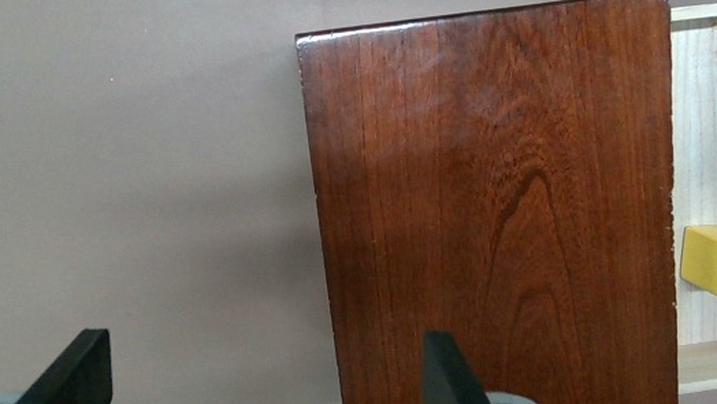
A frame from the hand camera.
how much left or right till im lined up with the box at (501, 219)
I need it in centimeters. My estimate is 15 cm to the right.
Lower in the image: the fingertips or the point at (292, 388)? The point at (292, 388) is lower in the image.
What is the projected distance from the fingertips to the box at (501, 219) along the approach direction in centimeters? Approx. 21 cm.
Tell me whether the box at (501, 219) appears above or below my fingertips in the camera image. In the camera image, the box at (501, 219) is above the fingertips.
